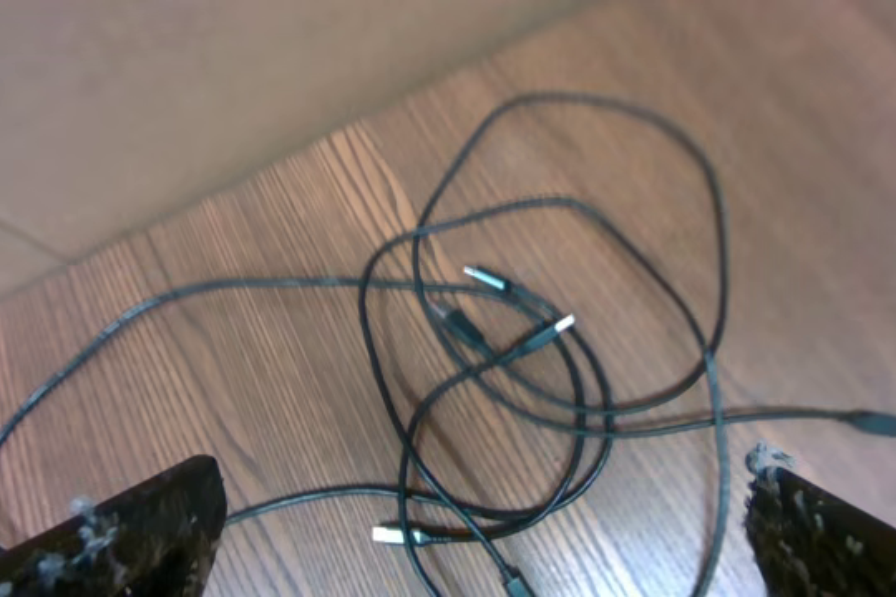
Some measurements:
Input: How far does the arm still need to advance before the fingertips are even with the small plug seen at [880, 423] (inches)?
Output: ~7.2 in
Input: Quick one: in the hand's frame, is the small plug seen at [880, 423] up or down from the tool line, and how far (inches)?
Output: down: 5.3 in
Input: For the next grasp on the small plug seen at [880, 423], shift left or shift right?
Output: right
